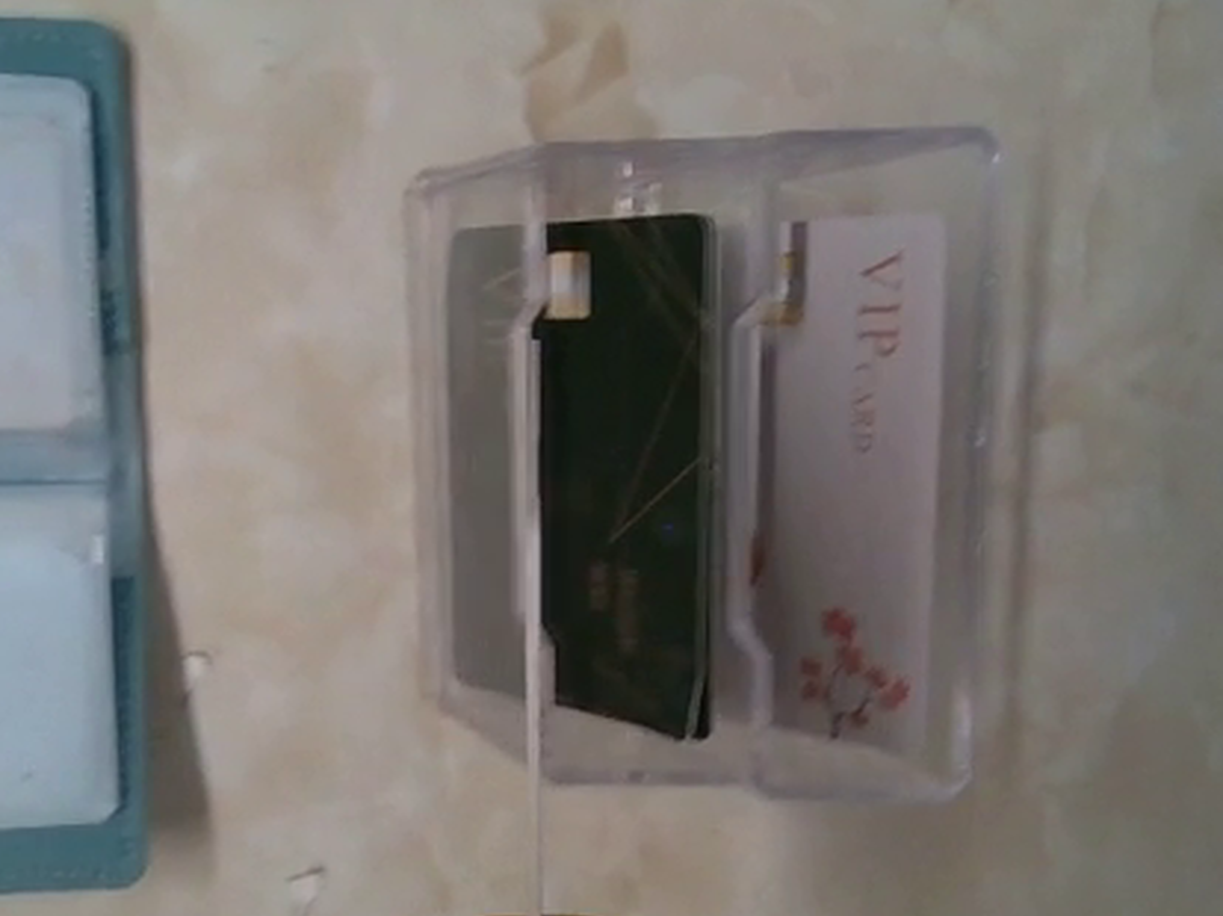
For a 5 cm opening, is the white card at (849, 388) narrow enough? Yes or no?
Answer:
yes
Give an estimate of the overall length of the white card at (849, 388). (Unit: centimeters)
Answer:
8.3
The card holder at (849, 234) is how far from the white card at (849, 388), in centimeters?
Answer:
2.3
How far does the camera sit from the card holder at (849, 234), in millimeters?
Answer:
178
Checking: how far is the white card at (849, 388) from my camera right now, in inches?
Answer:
7.2
